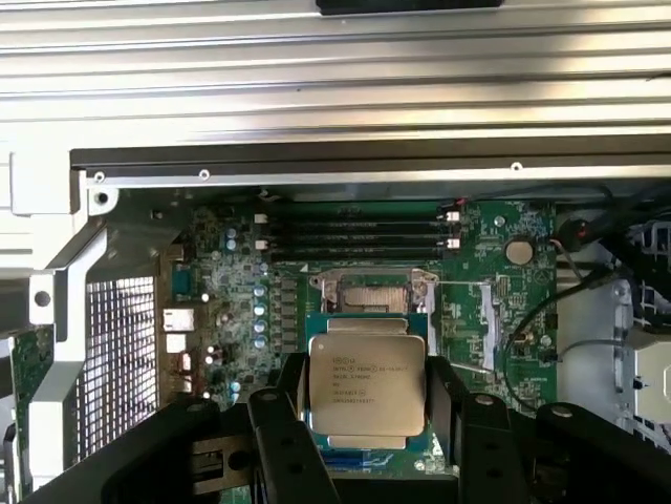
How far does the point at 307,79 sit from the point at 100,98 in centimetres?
18.9

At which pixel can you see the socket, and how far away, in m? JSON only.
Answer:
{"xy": [371, 295], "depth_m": 0.329}

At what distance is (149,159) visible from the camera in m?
0.189

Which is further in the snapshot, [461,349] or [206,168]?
[461,349]

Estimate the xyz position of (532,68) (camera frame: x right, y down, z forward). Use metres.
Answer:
(0.168, -0.160, 0.348)

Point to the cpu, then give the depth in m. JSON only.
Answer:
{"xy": [367, 379], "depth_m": 0.136}

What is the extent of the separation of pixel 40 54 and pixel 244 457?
1.440 ft

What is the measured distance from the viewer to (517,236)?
326 millimetres

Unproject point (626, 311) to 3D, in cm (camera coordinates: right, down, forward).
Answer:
(23.9, 4.5, 33.4)

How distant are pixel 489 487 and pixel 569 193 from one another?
0.918 feet

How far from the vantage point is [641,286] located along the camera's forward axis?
0.315 m

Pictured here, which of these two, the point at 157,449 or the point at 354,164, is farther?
the point at 354,164

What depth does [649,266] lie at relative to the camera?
0.294 metres

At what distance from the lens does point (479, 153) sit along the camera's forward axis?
0.587 ft

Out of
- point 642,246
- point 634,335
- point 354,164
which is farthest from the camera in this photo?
point 642,246

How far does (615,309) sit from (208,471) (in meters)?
0.356

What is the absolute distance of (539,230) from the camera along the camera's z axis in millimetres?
327

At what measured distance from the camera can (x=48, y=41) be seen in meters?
0.377

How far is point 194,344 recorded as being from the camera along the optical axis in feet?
1.089
